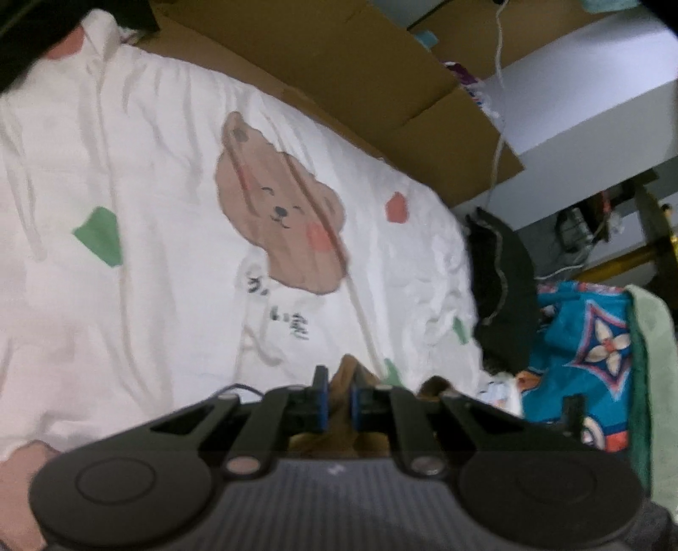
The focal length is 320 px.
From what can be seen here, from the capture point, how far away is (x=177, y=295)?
23.4 cm

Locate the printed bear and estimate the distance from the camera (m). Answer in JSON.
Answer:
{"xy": [279, 224], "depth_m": 0.333}

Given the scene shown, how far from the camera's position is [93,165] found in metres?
0.198

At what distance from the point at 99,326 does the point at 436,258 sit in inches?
20.22

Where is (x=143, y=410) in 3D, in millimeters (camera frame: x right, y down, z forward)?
(-142, 82, 186)

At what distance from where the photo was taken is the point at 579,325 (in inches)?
22.45

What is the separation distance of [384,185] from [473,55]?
521 millimetres

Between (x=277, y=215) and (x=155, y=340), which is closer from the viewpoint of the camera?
(x=155, y=340)

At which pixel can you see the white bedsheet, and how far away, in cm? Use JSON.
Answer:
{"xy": [169, 296], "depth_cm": 22.9}

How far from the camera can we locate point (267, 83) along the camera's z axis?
1.434 feet

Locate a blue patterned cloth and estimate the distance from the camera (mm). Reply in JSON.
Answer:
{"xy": [593, 352], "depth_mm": 526}

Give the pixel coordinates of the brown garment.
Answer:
(341, 381)

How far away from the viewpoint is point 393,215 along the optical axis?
49.5cm

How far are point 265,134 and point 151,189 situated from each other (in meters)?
0.179

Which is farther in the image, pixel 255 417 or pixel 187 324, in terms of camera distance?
pixel 187 324

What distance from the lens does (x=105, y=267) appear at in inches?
7.73

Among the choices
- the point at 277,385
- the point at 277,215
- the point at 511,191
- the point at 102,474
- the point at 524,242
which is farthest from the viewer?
the point at 524,242

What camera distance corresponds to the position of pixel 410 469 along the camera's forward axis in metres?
0.056

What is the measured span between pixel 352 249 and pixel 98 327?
0.306m

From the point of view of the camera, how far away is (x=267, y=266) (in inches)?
12.11

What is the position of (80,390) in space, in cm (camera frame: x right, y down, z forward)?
(-18.2, 6.6, 15.9)
